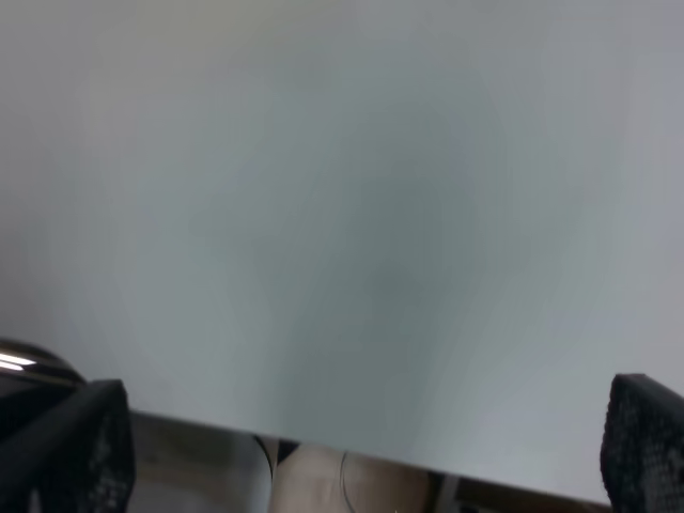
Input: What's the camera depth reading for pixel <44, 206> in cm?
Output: 34.6 cm
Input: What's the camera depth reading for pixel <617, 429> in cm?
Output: 11.7 cm
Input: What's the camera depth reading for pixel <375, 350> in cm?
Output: 35.4 cm
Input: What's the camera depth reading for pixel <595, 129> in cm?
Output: 35.0 cm
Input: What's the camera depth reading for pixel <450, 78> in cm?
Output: 34.7 cm
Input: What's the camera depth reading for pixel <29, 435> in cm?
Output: 9.2 cm
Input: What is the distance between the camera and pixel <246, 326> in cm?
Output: 35.1 cm
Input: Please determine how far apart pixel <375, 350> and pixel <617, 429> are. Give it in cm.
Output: 23.9 cm
